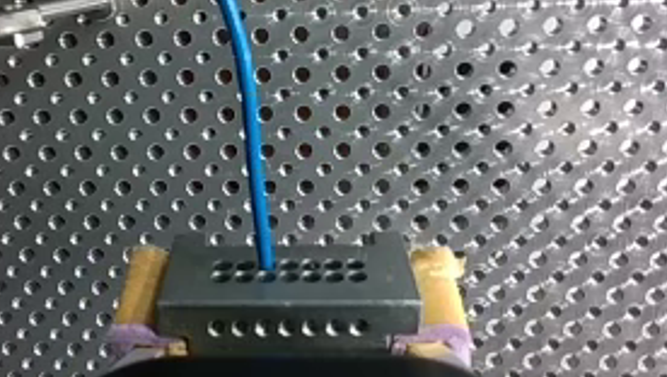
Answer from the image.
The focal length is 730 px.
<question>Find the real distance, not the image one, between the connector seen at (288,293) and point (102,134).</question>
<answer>30 centimetres</answer>
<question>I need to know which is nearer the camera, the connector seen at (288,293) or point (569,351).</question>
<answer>The connector seen at (288,293)</answer>
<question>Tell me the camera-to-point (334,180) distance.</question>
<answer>38 centimetres</answer>
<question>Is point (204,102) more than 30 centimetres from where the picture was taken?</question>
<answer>Yes</answer>
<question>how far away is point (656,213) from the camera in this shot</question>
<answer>38 centimetres</answer>
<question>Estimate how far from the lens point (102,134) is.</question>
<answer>38 centimetres</answer>
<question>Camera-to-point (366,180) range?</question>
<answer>38 centimetres</answer>
